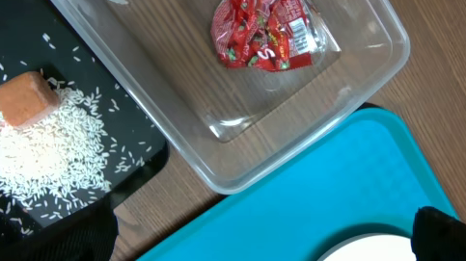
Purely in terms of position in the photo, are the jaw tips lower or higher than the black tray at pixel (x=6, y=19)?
Lower
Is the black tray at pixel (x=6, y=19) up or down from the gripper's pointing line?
Up
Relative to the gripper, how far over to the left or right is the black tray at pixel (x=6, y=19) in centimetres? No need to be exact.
Left 23 cm
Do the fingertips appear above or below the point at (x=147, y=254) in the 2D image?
Above
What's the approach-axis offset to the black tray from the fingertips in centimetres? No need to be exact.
21 cm
